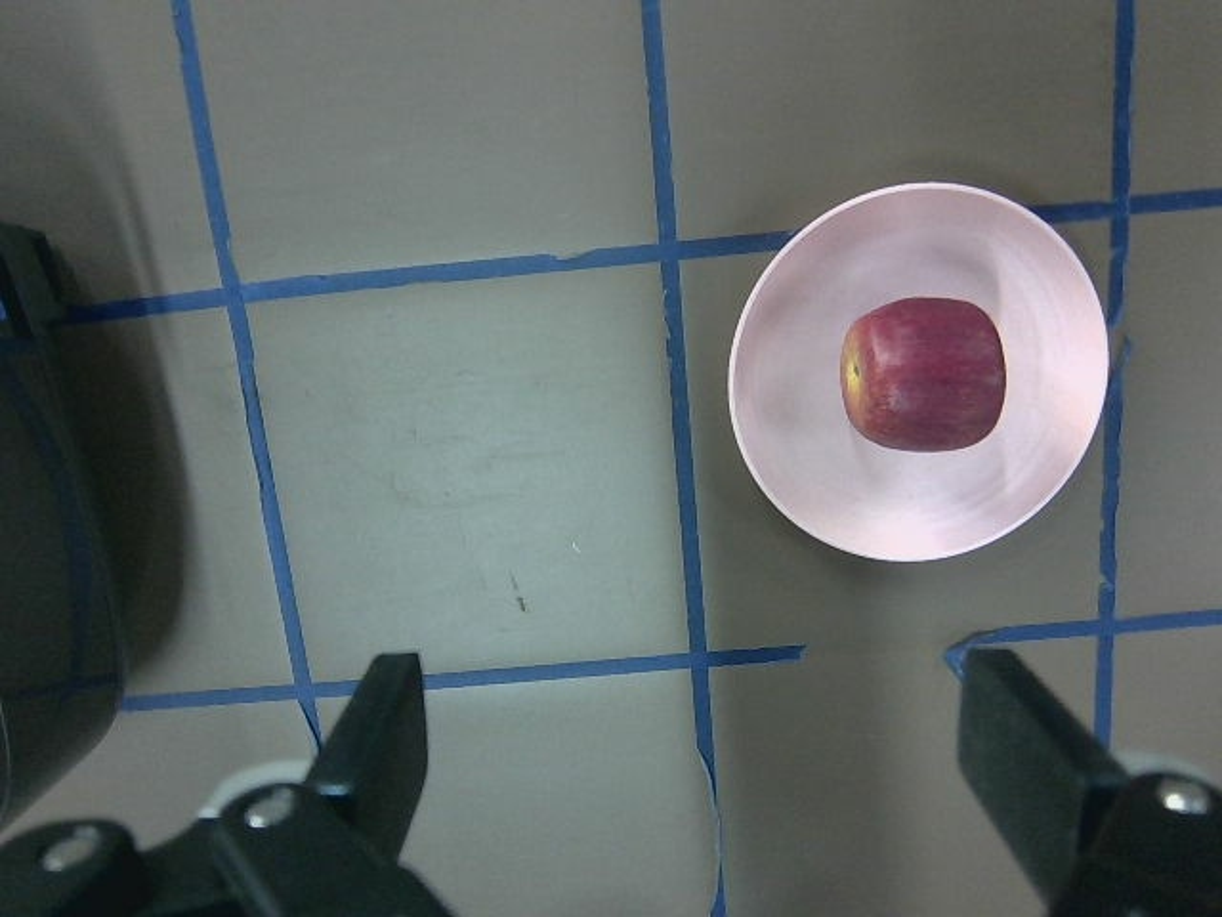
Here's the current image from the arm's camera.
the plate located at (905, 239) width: 195 millimeters
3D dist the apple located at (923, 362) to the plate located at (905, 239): 88 millimeters
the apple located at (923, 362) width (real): 76 millimeters
